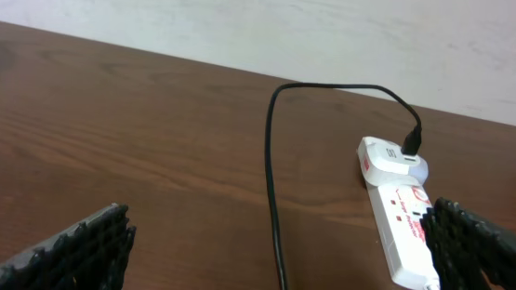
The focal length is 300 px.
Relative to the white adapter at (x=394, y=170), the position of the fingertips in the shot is lower.
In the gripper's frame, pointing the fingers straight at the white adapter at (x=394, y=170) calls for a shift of 13.5 centimetres to the right and 11.6 centimetres down.
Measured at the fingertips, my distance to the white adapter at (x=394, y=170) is 27.4 centimetres.
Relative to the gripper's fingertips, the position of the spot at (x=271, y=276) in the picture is lower.
